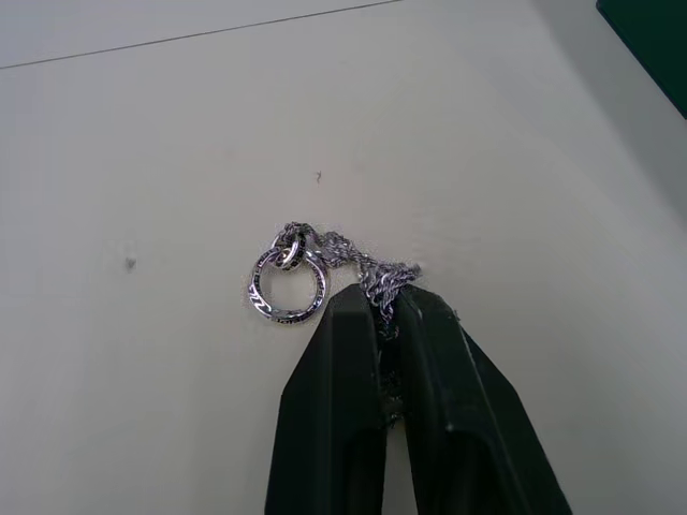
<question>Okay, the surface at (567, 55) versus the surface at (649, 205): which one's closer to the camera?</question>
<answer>The surface at (649, 205)</answer>
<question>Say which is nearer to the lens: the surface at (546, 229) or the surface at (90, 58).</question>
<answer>The surface at (546, 229)</answer>
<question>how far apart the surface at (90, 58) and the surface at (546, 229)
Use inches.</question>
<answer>6.8 in</answer>
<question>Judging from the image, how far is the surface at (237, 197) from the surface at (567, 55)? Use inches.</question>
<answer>4.7 in</answer>
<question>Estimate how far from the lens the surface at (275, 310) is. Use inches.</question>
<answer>4.0 in</answer>
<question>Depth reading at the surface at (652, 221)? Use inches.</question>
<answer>4.3 in</answer>
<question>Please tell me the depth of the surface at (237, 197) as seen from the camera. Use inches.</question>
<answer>4.8 in</answer>
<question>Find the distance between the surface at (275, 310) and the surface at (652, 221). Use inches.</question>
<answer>4.0 in</answer>
